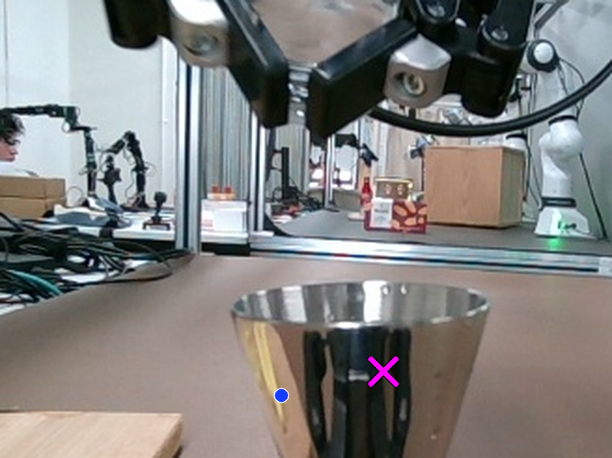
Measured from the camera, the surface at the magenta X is 11.3 cm away.
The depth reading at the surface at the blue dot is 11.9 cm.
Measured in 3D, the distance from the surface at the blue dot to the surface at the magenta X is 1.8 cm.
